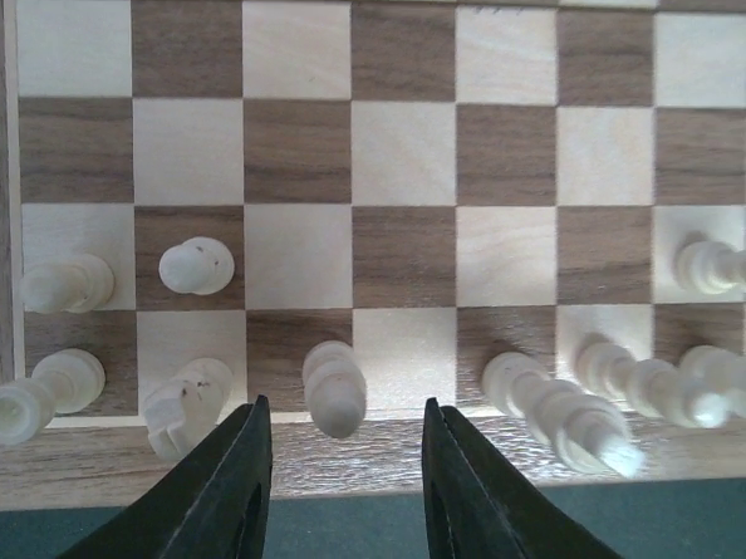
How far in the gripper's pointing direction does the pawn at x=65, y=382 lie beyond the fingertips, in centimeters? 2.5 centimeters.
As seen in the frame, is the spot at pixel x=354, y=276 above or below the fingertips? Above.
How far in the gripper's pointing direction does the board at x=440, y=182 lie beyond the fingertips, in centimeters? 6.7 centimeters.
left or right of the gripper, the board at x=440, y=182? Right.
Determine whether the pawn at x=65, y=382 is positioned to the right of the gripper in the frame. No.
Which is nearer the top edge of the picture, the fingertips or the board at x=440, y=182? The board at x=440, y=182.
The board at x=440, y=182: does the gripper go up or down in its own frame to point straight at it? Up.
